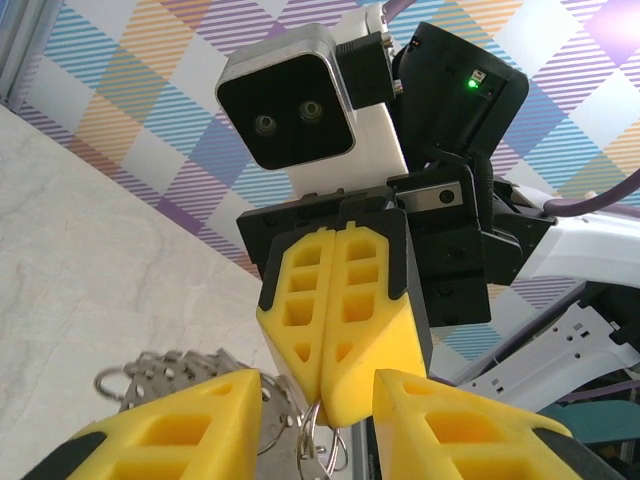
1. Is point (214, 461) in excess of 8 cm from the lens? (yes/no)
No.
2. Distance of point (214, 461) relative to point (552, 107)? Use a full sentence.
From point (552, 107) to point (214, 461) it is 71.2 cm.
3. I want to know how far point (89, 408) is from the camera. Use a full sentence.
The distance from the camera to point (89, 408) is 35.1 cm.
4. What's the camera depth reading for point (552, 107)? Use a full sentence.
The picture puts point (552, 107) at a depth of 60.5 cm.
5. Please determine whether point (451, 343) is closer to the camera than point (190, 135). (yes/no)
No.
